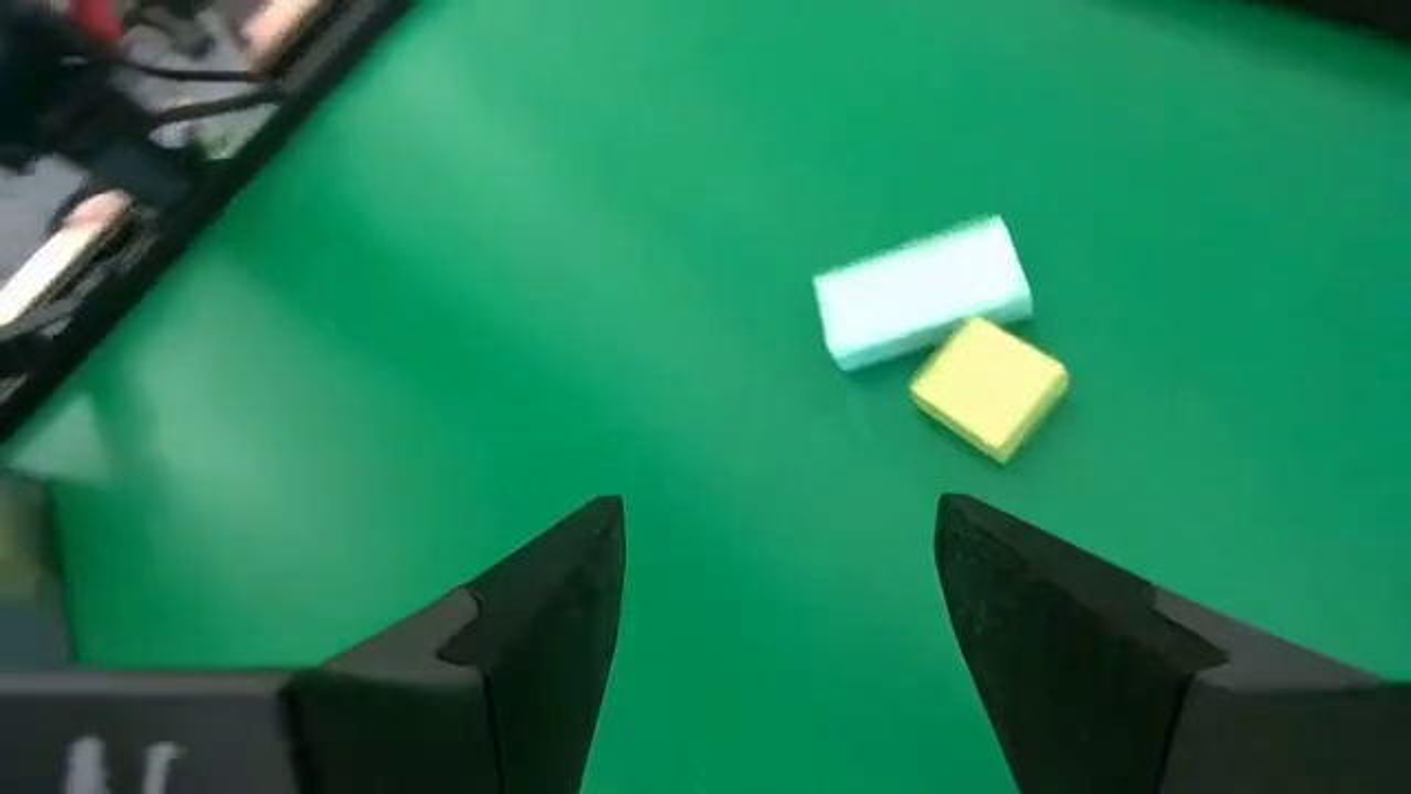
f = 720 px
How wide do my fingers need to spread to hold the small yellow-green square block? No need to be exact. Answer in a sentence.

From the image, the width of the small yellow-green square block is estimated at 0.04 m.

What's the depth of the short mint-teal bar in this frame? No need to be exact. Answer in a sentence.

The camera sees the short mint-teal bar at a depth of 0.22 m.

